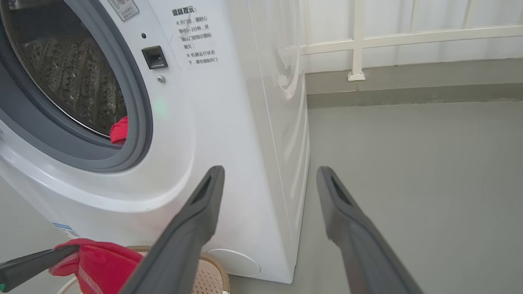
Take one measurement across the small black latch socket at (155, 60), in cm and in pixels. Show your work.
Physical span: about 2.2 cm
Endpoints: (150, 47), (158, 68)
Span in the image = sqrt((158 - 150)^2 + (68 - 47)^2) = 22 px
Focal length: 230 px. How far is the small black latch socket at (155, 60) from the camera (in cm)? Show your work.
Distance = focal length * physical span / span in the image = 230 * 2.2 / 22 = 23.0 cm
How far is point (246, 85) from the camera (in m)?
0.221
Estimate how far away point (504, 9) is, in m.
0.836
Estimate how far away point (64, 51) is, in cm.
56.2
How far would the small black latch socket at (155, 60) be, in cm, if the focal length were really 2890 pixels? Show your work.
Distance = focal length * physical span / span in the image = 2890 * 2.2 / 22 = 289.0 cm
